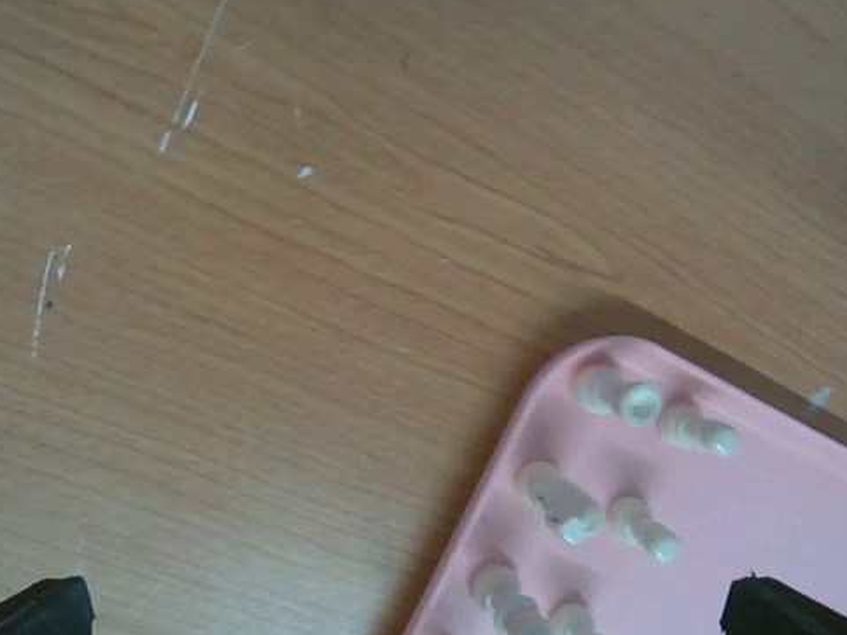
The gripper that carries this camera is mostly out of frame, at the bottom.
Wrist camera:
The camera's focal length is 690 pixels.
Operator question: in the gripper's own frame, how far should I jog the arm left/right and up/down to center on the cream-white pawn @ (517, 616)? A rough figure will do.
right: 0.03 m, then down: 0.08 m
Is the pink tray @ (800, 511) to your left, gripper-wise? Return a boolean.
false
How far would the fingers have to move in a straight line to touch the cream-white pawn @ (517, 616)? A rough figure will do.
about 0.13 m
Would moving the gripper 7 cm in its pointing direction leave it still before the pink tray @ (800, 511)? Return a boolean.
true
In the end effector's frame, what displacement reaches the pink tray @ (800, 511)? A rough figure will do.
right: 0.15 m, then down: 0.09 m, then forward: 0.15 m
